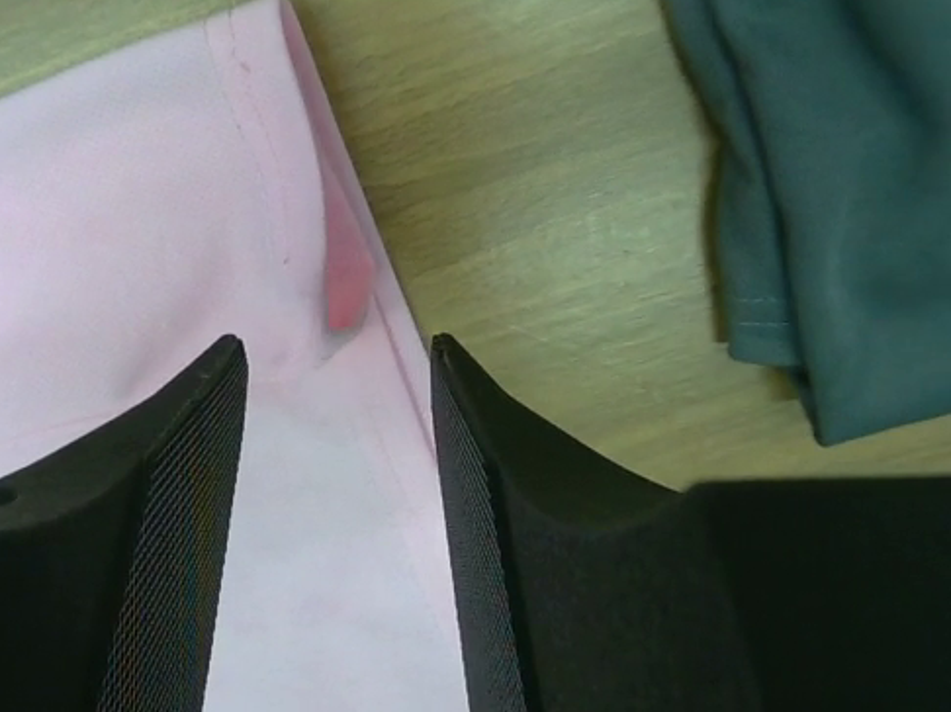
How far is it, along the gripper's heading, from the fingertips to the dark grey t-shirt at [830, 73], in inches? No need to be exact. 2 in
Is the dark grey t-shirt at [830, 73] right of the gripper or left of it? right
